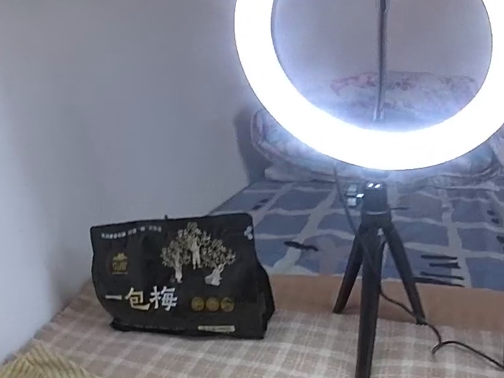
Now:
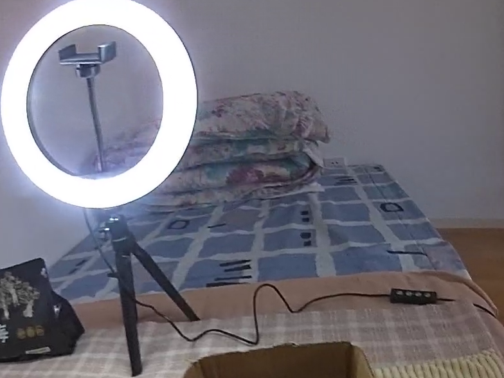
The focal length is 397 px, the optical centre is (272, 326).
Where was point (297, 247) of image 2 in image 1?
[500, 253]
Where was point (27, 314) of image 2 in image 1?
[211, 281]
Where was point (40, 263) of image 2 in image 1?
[243, 219]
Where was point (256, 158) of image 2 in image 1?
hidden
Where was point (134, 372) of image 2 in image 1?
out of view
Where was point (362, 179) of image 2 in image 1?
out of view
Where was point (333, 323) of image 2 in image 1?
out of view
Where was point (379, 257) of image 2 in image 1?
out of view
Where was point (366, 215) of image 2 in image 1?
out of view
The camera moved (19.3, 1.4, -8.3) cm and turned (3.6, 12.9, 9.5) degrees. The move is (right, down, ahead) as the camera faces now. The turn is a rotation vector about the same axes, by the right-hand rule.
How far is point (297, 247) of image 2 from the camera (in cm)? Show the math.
Same point in image 1: (500, 253)
Lens distortion: too large to triangulate
Estimated depth ~ 81.0 cm
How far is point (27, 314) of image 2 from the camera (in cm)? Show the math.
Same point in image 1: (211, 281)
Lens distortion: too large to triangulate
Estimated depth ~ 51.7 cm
